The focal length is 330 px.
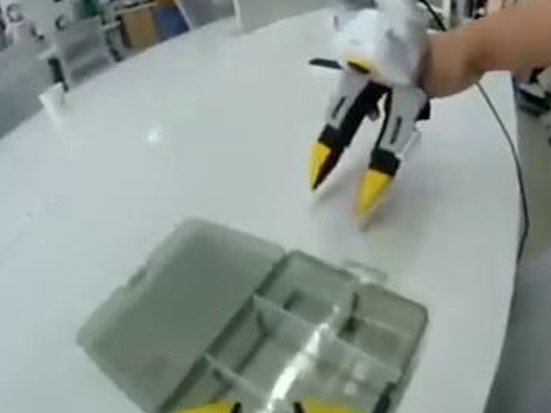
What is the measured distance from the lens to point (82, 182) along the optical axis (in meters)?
0.455

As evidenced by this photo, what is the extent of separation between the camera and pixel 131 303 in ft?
0.871

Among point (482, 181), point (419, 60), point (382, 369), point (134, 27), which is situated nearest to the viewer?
point (382, 369)

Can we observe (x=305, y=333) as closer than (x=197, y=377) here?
No

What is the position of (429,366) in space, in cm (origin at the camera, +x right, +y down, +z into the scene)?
(12.4, 12.1, 22.1)

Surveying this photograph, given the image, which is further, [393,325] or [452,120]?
[452,120]

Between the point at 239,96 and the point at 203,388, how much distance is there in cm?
52.0

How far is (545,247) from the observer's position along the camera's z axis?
1.175 meters

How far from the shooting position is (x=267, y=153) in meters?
0.448

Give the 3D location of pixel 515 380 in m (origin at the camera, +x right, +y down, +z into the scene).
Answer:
(0.215, 0.140, 0.205)

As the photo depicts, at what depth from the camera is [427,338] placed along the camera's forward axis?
23.9cm

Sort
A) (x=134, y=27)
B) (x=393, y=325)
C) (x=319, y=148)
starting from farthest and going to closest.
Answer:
1. (x=134, y=27)
2. (x=319, y=148)
3. (x=393, y=325)

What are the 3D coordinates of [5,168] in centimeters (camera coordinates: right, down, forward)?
(-60.2, -11.4, 56.9)

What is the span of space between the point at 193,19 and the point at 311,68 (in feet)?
2.900

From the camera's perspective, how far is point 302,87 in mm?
610

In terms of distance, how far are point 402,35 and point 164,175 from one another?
34.1 centimetres

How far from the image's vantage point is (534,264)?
0.264 m

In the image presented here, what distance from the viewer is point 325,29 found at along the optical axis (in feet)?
3.330

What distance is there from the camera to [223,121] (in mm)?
532

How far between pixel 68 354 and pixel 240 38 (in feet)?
3.317

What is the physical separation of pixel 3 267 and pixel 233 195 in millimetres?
337

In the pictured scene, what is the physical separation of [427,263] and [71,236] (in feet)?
1.358

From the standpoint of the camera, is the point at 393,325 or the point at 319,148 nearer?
the point at 393,325
